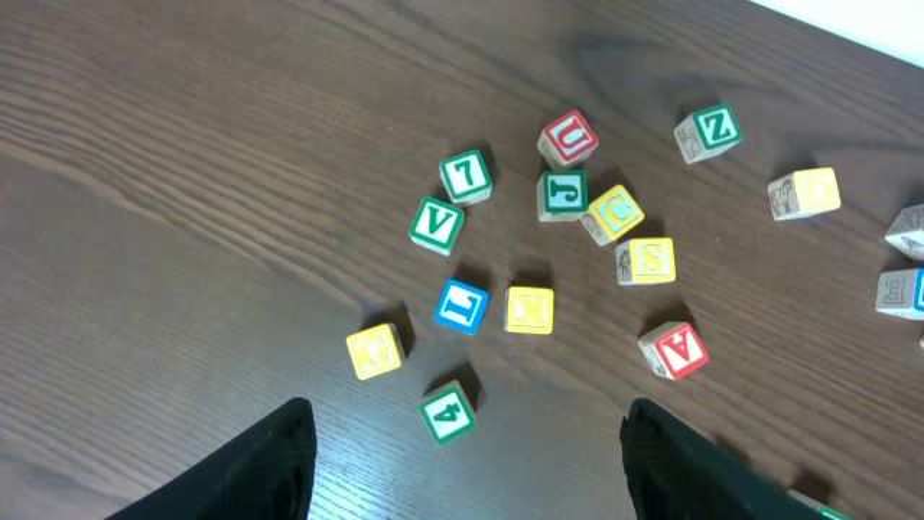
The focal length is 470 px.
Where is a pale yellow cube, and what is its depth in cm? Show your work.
Pixel: (646, 266)
Opposite edges: (617, 261), (673, 261)
Apparent size = 673 - 617 = 56 px
True size ≈ 3.7 cm
Distance from the camera = focal length * true size / apparent size = 470 * 3.7 / 56 = 31.1 cm
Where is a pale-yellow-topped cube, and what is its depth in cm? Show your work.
Pixel: (377, 353)
Opposite edges: (351, 359), (399, 343)
Apparent size = sqrt((399 - 351)^2 + (359 - 343)^2) = 51 px
True size ≈ 3.3 cm
Distance from the camera = focal length * true size / apparent size = 470 * 3.3 / 51 = 30.4 cm
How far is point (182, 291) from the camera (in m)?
0.34
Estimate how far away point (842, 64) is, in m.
0.37
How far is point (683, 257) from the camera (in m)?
0.35
